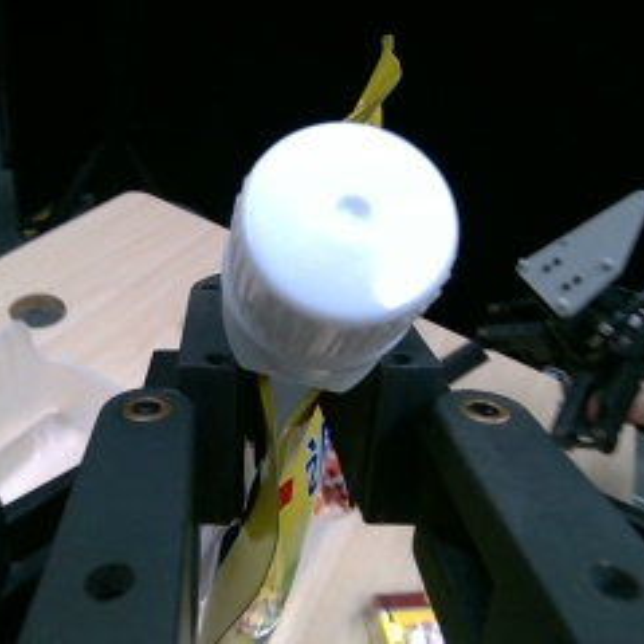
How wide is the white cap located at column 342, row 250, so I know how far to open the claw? 1.0 inches
